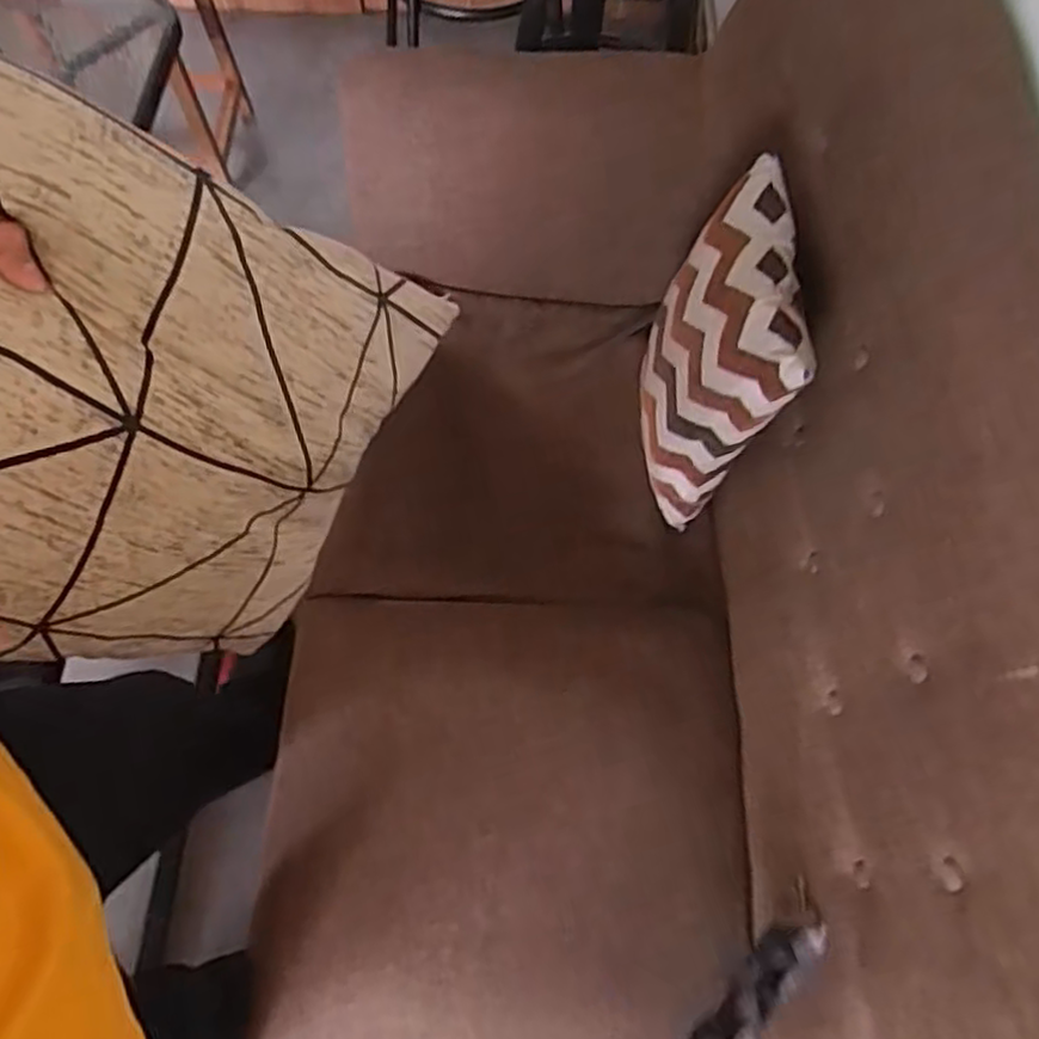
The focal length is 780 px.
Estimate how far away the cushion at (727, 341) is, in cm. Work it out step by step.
Opposite edges: (774, 155), (675, 529)
Physical size ≈ 46.2 cm
Size in pixels = √((774 - 675)² + (529 - 155)²) = 387 px
Depth = focal length · physical size / size in pixels = 780 · 46.2 / 387 = 93.1 cm
